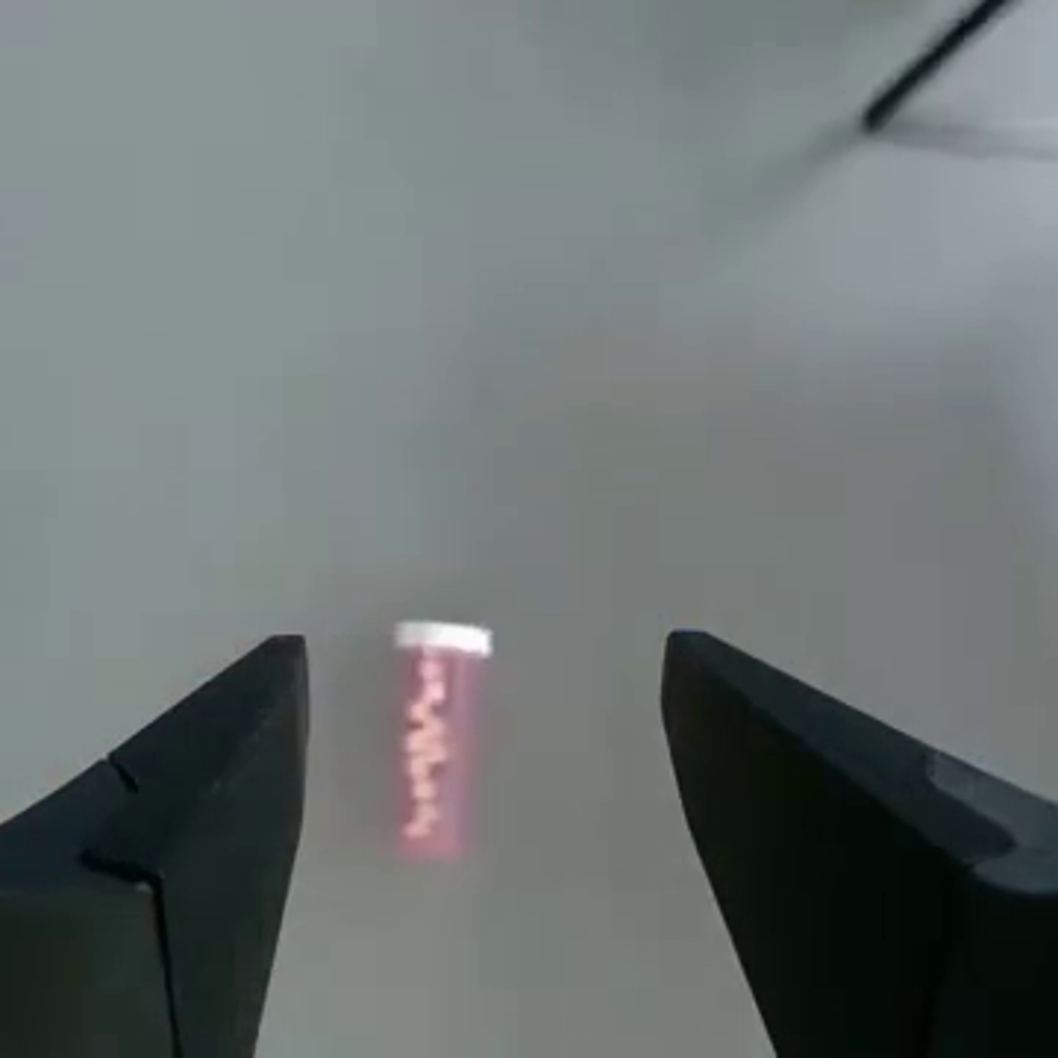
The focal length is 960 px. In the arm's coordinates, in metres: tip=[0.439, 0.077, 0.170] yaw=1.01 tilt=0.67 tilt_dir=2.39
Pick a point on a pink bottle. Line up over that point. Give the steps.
Pink bottle: at (436, 733)
Spot straight below the gripper: (362, 762)
Gap right in the picture ≈ 0.022 m
Gap up in the picture ≈ 0.009 m
Picture right, in the arm's axes = (cos(yaw), sin(yaw)) = (cos(1.01), sin(1.01)) = (0.532, 0.847)
Picture up, in the arm's axes = (-sin(yaw), cos(yaw)) = (-0.847, 0.532)
Move = gap right × picture right + gap up × picture up = 0.022 × (0.532, 0.847) + 0.009 × (-0.847, 0.532) = (0.004, 0.023) m
New position = tip + move = (0.439, 0.077) + (0.004, 0.023) = (0.443, 0.100) m
Distance to move = √(0.004² + 0.023²) = 0.023 m
Lined up before moving (within 0.02 m)? 0.023 ≥ 0.02, so no
